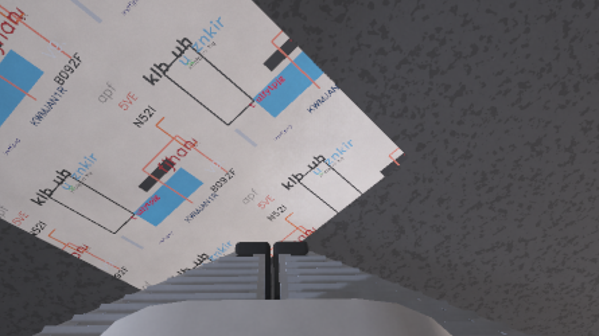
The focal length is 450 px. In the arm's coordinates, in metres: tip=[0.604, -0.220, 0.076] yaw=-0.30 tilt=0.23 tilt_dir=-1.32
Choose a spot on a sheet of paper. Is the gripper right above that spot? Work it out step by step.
Sheet of paper: pixel (80, 62)
Spot straight below the gripper: (231, 35)
Gap right in the image ≈ -0.083 m
Gap up in the image ≈ -0.010 m
Image right, in the arm's axes = (cos(yaw), sin(yaw)) = (cos(-0.30), sin(-0.30)) = (0.955, -0.296)
Image up, in the arm's axes = (-sin(yaw), cos(yaw)) = (0.296, 0.955)
Move = gap right * image right + gap up * image up = -0.083 * (0.955, -0.296) + (-0.010) * (0.296, 0.955) = (-0.082, 0.015) m
New position = tip + move = (0.604, -0.220) + (-0.082, 0.015) = (0.522, -0.205) m
Length of the move = sqrt((-0.082)^2 + 0.015^2) = 0.083 m
Lined up (within 0.02 m)? 0.083 >= 0.02, so no
